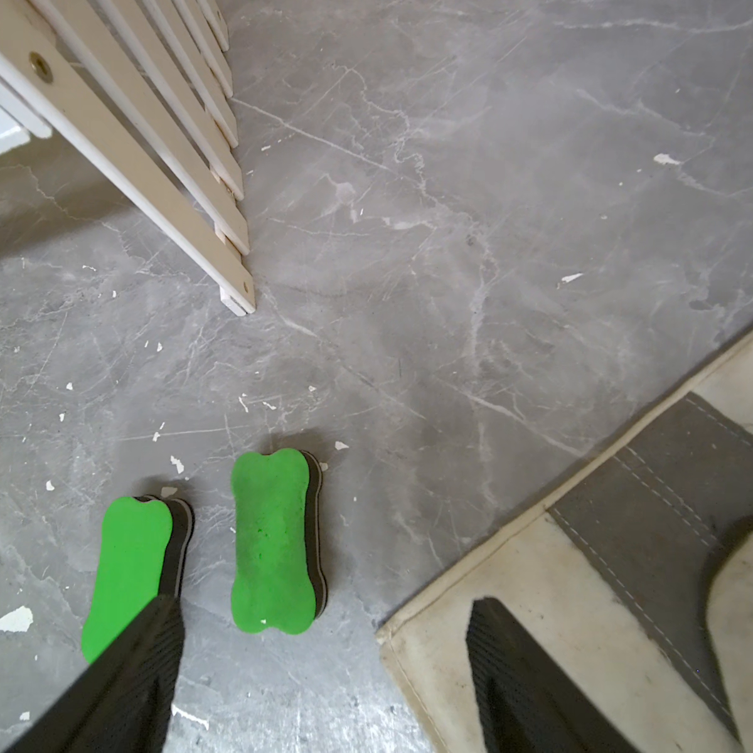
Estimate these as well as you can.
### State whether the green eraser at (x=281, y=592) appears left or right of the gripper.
Left.

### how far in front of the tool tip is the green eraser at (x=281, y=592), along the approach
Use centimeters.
6.1 cm.

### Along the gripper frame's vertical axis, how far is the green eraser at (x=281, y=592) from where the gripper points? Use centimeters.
Down by 6.8 cm.

